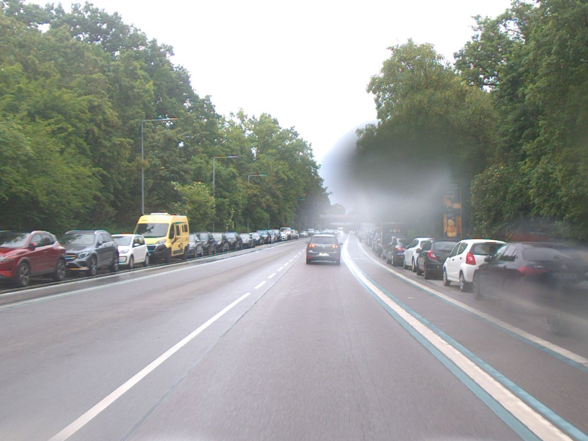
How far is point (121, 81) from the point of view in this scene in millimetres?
44788

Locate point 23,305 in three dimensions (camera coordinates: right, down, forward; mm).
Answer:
(-5867, 1766, 15424)

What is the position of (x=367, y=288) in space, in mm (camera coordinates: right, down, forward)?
(2129, 1875, 20329)

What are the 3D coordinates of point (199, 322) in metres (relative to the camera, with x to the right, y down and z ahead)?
(-1.62, 1.67, 12.08)

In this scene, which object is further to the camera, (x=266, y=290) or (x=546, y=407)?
(x=266, y=290)

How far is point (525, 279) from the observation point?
13971mm

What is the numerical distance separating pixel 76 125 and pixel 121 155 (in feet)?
14.7

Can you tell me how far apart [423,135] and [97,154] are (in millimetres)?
18968

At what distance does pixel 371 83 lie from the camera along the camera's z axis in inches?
1756

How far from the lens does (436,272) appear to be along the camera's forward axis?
25982 mm

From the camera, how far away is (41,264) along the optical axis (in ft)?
72.6

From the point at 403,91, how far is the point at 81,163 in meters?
18.9

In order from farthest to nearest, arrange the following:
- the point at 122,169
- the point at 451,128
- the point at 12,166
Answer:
the point at 451,128
the point at 122,169
the point at 12,166

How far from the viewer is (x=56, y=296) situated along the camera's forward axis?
57.3 feet

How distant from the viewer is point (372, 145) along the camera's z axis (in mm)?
43248

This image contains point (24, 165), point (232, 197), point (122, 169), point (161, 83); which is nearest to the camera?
point (24, 165)

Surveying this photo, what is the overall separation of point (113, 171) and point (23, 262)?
17455mm

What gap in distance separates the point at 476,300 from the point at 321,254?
679 inches

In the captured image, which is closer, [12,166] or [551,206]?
[12,166]

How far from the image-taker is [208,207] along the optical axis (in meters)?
59.9

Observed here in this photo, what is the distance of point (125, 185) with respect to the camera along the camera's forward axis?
43.8 meters

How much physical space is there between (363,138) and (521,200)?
33.9ft

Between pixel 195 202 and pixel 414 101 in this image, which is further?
pixel 195 202
